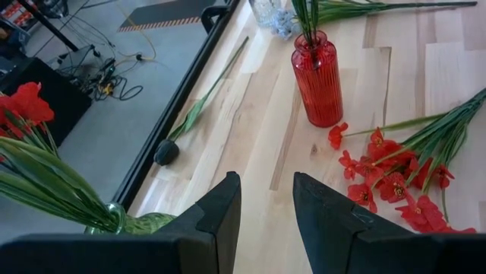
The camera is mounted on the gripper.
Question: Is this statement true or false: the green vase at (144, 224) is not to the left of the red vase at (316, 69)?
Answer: false

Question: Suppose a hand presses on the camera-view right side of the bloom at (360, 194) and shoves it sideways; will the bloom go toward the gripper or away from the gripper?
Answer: toward the gripper

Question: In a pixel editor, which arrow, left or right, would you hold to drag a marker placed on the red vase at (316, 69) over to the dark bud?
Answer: left

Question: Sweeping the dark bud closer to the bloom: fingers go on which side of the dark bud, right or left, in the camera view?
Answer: left

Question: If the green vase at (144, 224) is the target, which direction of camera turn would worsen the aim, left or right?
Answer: right

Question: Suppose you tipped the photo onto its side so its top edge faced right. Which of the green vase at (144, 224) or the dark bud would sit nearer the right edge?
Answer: the dark bud

